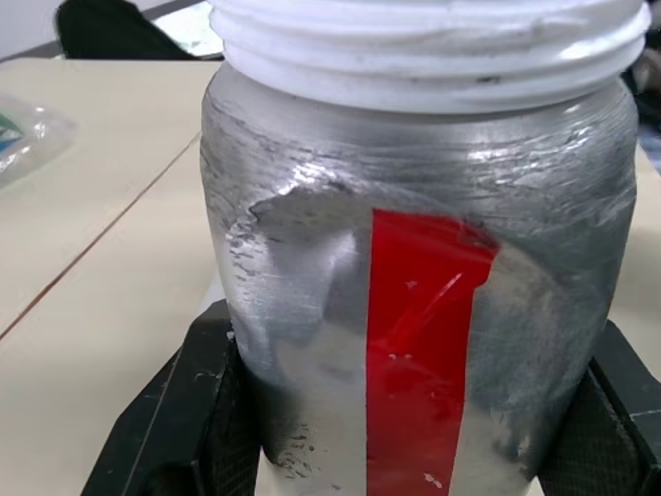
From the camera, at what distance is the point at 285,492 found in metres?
0.080

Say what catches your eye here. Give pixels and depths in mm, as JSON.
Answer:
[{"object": "jar", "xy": [419, 343], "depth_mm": 56}]

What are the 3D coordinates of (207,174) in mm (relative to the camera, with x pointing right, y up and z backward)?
(-15, 9, -63)

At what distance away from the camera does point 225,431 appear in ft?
0.216

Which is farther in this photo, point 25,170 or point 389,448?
point 25,170

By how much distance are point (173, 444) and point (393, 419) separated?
2.5 centimetres

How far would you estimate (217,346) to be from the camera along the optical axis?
0.072 metres

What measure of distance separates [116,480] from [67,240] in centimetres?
31.0

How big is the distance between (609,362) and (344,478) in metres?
0.038

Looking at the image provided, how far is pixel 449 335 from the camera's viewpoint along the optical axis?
0.055m

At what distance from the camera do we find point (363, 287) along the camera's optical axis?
0.182 ft

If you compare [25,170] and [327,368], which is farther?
[25,170]

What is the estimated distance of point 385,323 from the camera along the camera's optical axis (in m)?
0.056

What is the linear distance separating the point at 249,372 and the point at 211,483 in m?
0.015

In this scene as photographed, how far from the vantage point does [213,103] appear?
61 mm

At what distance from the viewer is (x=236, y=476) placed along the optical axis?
70 mm

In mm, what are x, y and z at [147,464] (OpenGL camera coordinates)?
(-20, -24, -57)
